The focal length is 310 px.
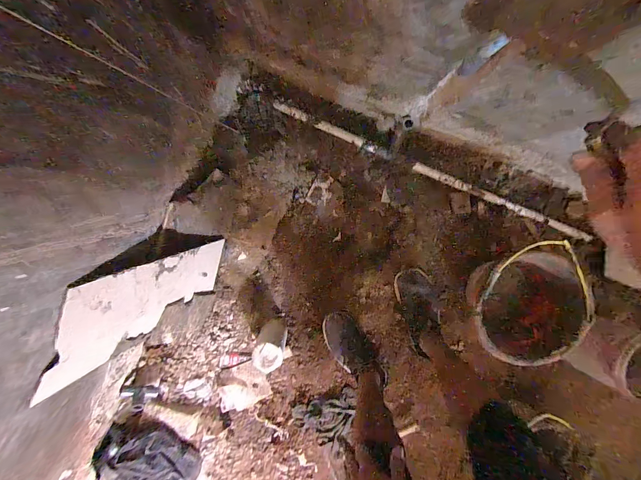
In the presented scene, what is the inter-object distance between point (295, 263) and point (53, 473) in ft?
2.631

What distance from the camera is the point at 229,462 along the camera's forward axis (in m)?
1.031

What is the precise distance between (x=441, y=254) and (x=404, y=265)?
0.124m

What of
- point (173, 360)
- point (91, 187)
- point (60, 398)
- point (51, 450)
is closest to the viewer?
point (91, 187)

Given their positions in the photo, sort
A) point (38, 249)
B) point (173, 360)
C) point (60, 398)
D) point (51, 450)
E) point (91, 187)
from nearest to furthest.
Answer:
point (38, 249) → point (91, 187) → point (60, 398) → point (51, 450) → point (173, 360)

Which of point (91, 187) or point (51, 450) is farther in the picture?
point (51, 450)

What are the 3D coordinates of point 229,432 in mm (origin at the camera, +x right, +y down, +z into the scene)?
(-299, 631, 1007)

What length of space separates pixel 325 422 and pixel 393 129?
973 mm

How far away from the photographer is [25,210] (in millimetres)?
397

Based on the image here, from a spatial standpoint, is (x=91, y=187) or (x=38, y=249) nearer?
(x=38, y=249)

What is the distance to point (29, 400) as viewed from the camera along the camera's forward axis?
512 millimetres

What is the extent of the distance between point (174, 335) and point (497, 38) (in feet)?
3.097

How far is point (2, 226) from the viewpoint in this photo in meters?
0.363

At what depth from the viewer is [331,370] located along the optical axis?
1.000 meters

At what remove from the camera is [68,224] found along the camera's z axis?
1.602 ft

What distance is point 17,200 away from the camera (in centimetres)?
38.1

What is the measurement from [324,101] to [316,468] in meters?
1.232

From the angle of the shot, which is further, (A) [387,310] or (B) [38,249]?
(A) [387,310]

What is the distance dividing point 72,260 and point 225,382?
0.665 m

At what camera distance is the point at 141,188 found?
661mm

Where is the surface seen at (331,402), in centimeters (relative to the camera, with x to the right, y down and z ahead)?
(3.6, 53.3, 100.8)

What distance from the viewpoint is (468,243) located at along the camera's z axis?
3.305 ft

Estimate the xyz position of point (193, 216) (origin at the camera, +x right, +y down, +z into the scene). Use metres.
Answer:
(-0.344, -0.065, 0.831)
